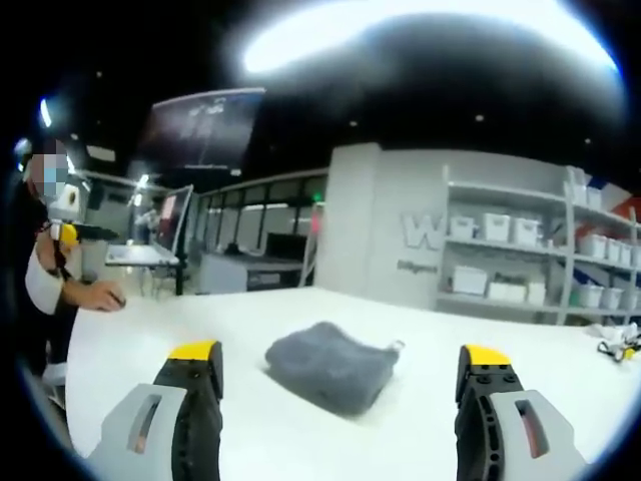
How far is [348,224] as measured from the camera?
2.879m

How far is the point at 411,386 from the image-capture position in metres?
0.321

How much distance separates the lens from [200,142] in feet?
1.872

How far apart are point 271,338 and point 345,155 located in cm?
297.1

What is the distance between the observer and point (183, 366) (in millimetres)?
66

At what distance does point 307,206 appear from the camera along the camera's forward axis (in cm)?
389.6

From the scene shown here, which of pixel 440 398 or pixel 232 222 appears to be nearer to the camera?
pixel 440 398

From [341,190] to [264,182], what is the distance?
2.327 m

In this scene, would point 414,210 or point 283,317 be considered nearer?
point 283,317

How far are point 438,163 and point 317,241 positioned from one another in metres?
2.027

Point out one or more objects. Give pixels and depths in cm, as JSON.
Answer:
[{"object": "towel", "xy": [329, 366], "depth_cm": 30.1}]

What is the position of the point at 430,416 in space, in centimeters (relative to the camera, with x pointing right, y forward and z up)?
(15.0, 22.6, -25.8)

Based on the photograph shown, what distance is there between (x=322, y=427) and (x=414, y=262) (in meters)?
2.546

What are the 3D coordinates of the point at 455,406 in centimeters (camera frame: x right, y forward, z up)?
(20.6, 23.9, -26.5)

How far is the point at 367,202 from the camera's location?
109.31 inches

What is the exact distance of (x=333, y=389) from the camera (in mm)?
266

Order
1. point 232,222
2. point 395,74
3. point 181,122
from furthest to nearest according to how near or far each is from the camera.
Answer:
point 232,222 → point 395,74 → point 181,122

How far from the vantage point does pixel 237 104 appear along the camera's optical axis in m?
0.571
